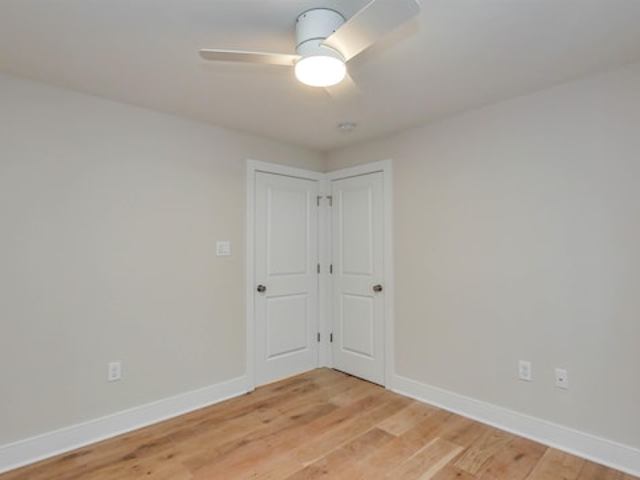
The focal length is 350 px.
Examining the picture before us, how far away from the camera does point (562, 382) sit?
223 centimetres

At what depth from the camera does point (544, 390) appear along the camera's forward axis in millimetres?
2298

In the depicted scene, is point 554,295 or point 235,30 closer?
point 235,30

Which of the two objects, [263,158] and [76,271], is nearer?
[76,271]

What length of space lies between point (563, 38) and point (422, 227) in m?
1.56

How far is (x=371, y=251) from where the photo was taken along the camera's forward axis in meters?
3.36

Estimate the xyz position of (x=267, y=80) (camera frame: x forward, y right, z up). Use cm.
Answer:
(219, -32, 98)

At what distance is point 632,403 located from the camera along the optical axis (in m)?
1.99

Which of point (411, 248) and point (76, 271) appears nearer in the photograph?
point (76, 271)

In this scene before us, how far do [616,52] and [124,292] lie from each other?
3.33 meters

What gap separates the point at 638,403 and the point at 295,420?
210 centimetres

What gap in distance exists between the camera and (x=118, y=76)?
2147mm

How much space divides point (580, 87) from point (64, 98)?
3.25 m

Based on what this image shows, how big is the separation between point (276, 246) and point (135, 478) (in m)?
2.01

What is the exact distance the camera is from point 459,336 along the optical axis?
272cm

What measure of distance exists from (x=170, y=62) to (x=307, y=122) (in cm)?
118

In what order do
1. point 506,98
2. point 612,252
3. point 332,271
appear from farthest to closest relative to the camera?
point 332,271 → point 506,98 → point 612,252

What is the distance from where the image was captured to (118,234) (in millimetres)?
2507

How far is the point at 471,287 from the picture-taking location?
2.66 meters

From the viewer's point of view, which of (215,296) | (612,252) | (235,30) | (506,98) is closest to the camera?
(235,30)

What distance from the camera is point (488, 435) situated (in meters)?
2.37

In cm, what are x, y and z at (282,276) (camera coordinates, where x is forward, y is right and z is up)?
(344, -37, -35)

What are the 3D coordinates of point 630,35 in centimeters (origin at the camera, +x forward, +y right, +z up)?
(173, 152, 100)
